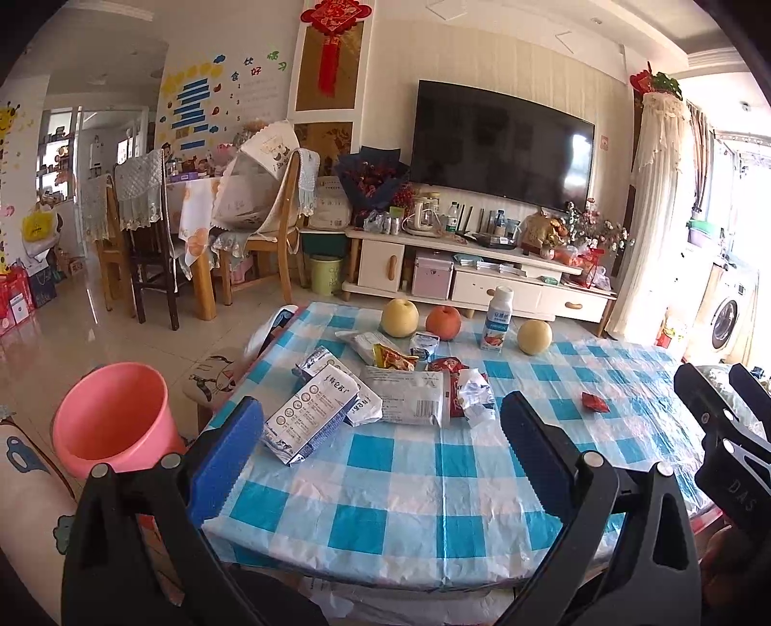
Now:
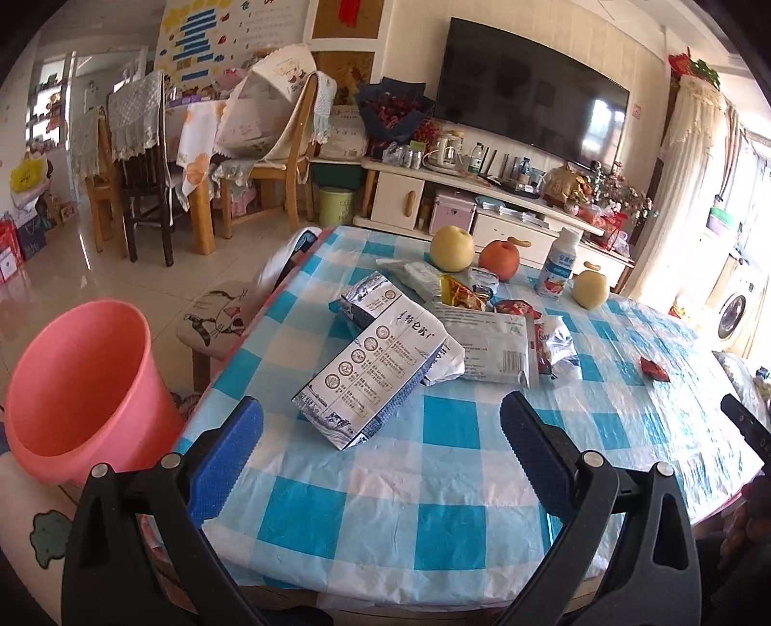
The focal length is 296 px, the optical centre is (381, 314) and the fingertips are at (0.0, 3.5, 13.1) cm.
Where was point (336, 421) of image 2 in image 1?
[282, 445]
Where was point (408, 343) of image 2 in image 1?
[330, 396]
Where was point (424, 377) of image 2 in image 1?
[347, 420]
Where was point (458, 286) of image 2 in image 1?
[388, 352]
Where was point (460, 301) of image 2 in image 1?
[391, 363]
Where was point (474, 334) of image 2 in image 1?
[395, 388]
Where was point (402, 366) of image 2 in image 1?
[326, 411]
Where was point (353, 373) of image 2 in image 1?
[294, 415]
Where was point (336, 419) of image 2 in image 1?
[282, 444]
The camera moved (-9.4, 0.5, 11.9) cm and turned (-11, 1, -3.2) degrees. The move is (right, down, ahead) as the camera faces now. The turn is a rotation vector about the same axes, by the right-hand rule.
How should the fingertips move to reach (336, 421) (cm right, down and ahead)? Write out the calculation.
Match in image 1: (282, 445)
Lens distortion: too large to triangulate
Depth by eye ≈ 21.1 cm
Right of the camera ≈ -3.4 cm
Down from the camera ≈ 8.1 cm
Offset = (right, down, depth) - fingertips = (-3.4, 8.1, 21.1) - (0.0, 3.5, 13.1) = (-3.4, 4.6, 8.0) cm
Would the fingertips close on that exact spot? no
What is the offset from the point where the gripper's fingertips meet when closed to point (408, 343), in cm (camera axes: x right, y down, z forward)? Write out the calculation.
Match in image 1: (330, 396)
Lens distortion: small
With the camera's turn undone = (330, 396) rotated by (11, -1, 3.2) degrees = (324, 334)
Parallax in x = 324 - 408 = -84 px
Pixels from centre = 324 - 381 = -57 px
Depth = (focal length × move right - pixels from centre × move ahead) / parallax = (296 × (-9.4) - (-57) × 11.9) / (-84) = (-2782.4 - (-678.3)) / (-84) = -2104.1 / (-84) = 25.0 cm
Right of the camera = (x - centre x) × depth / focal length = (408 - 381) × 25.0 / 296 = 2.3 cm
Down from the camera = (y - centre y) × depth / focal length = (343 - 314) × 25.0 / 296 = 2.4 cm
Offset = (right, down, depth) - fingertips = (2.3, 2.4, 25.0) - (0.0, 3.5, 13.1) = (2.3, -1.1, 11.9) cm
Would the fingertips close on that exact spot? no
